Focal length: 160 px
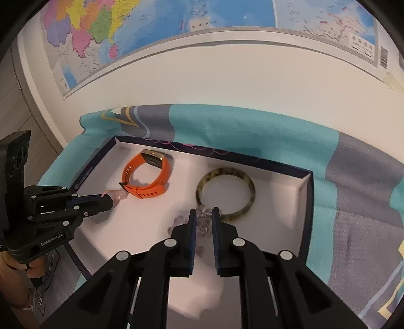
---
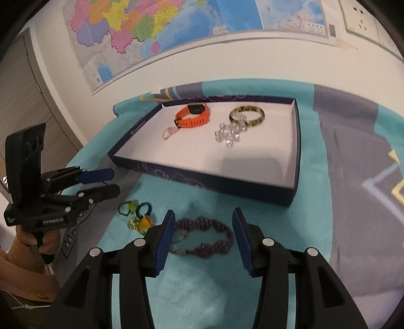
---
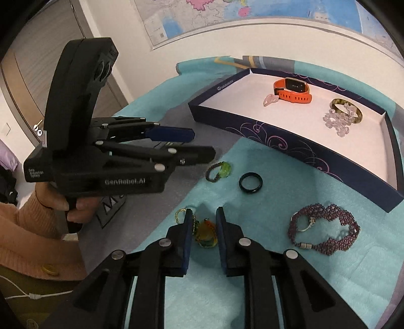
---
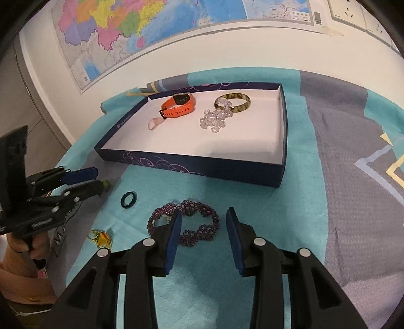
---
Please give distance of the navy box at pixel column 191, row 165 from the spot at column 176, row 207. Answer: Looks like 0.044 meters.
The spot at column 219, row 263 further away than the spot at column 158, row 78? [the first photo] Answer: no
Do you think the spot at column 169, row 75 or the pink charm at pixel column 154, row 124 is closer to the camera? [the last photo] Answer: The pink charm at pixel column 154, row 124, it seems.
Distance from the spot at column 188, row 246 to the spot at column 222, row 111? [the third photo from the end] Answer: About 0.243 meters.
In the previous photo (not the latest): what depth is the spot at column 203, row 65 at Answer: Maybe 0.411 meters.
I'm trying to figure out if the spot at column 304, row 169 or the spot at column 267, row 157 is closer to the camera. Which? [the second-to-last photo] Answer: the spot at column 304, row 169
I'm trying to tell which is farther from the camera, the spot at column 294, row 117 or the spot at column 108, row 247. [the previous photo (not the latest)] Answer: Farther: the spot at column 294, row 117
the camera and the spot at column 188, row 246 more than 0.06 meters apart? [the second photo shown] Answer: yes
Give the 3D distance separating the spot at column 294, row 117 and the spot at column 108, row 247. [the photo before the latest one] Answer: roughly 0.286 meters
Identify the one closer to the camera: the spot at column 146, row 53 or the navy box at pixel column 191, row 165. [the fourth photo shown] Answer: The navy box at pixel column 191, row 165, I think.
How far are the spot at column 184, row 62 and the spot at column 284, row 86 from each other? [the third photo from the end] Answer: 0.243 meters
